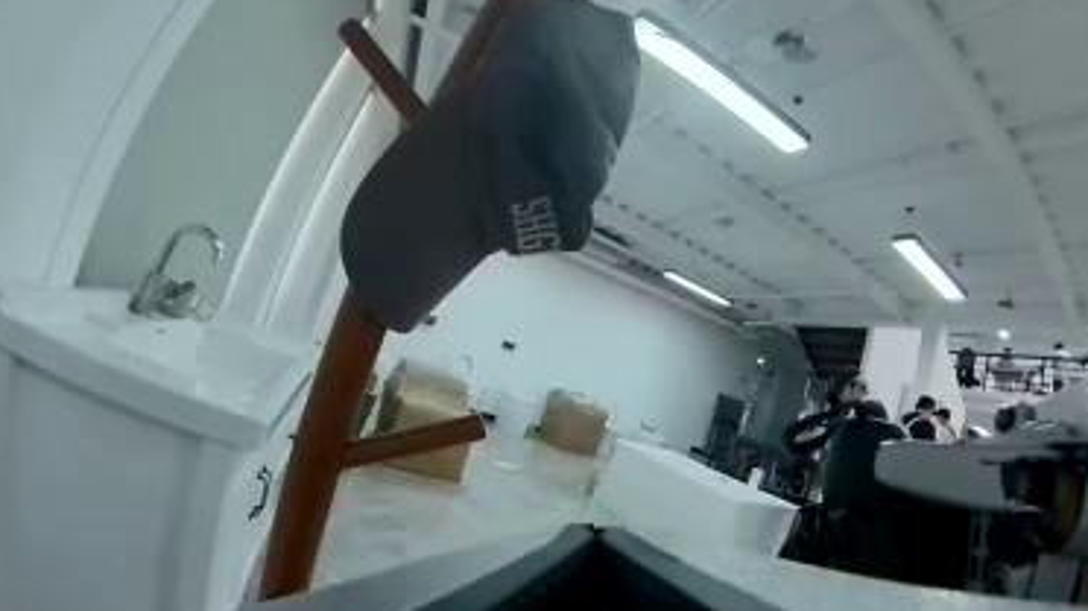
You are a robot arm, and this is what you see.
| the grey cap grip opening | 11.4cm |
